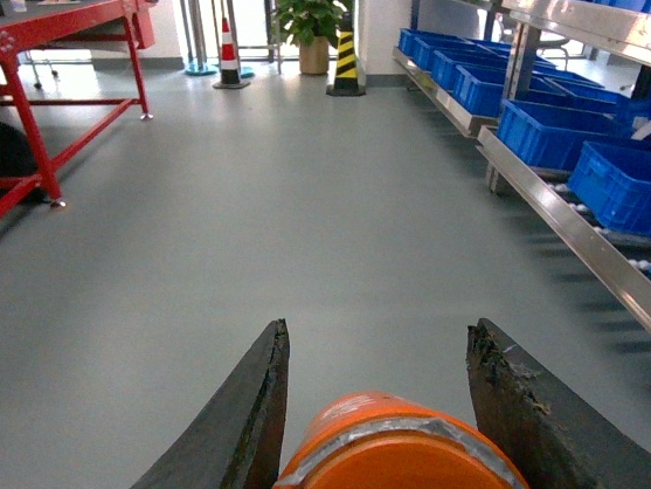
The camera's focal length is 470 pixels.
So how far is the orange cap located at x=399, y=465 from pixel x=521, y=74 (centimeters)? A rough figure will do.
241 centimeters
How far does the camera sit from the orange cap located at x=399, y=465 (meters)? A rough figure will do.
0.06 meters
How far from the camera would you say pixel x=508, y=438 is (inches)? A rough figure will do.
3 inches
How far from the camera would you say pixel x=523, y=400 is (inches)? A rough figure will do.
3 inches
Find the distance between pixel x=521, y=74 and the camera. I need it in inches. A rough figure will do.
85 inches
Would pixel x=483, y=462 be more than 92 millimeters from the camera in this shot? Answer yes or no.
no
